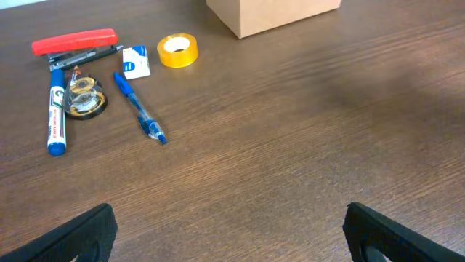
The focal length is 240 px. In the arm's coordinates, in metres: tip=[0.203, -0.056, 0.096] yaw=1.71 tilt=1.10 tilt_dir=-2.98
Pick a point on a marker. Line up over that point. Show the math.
Marker: at (57, 130)
Going straight down, the gripper lands at: (237, 259)
Gap right in the image ≈ -0.188 m
Gap up in the image ≈ 0.118 m
Image right, in the arm's axes = (cos(yaw), sin(yaw)) = (cos(1.71), sin(1.71)) = (-0.139, 0.990)
Image up, in the arm's axes = (-sin(yaw), cos(yaw)) = (-0.990, -0.139)
Move = gap right × image right + gap up × image up = -0.188 × (-0.139, 0.990) + 0.118 × (-0.990, -0.139) = (-0.091, -0.203) m
Target = tip + move = (0.203, -0.056) + (-0.091, -0.203) = (0.112, -0.259) m
Length of the move = √((-0.091)² + (-0.203)²) = 0.222 m
Lined up before the move (within 0.02 m)? 0.222 ≥ 0.02, so no
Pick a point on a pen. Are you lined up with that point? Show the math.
Pen: at (149, 124)
Going straight down, the gripper lands at: (237, 259)
Gap right in the image ≈ -0.094 m
Gap up in the image ≈ 0.129 m
Image right, in the arm's axes = (cos(yaw), sin(yaw)) = (cos(1.71), sin(1.71)) = (-0.139, 0.990)
Image up, in the arm's axes = (-sin(yaw), cos(yaw)) = (-0.990, -0.139)
Move = gap right × image right + gap up × image up = -0.094 × (-0.139, 0.990) + 0.129 × (-0.990, -0.139) = (-0.115, -0.111) m
Target = tip + move = (0.203, -0.056) + (-0.115, -0.111) = (0.088, -0.167) m
Length of the move = √((-0.115)² + (-0.111)²) = 0.160 m
Lined up (within 0.02 m)? 0.160 ≥ 0.02, so no
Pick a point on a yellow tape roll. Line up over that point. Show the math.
Yellow tape roll: at (178, 50)
Going straight down, the gripper lands at: (237, 259)
Gap right in the image ≈ -0.077 m
Gap up in the image ≈ 0.249 m
Image right, in the arm's axes = (cos(yaw), sin(yaw)) = (cos(1.71), sin(1.71)) = (-0.139, 0.990)
Image up, in the arm's axes = (-sin(yaw), cos(yaw)) = (-0.990, -0.139)
Move = gap right × image right + gap up × image up = -0.077 × (-0.139, 0.990) + 0.249 × (-0.990, -0.139) = (-0.236, -0.111) m
Target = tip + move = (0.203, -0.056) + (-0.236, -0.111) = (-0.033, -0.167) m
Length of the move = √((-0.236)² + (-0.111)²) = 0.261 m
Lined up before the move (within 0.02 m)? 0.261 ≥ 0.02, so no
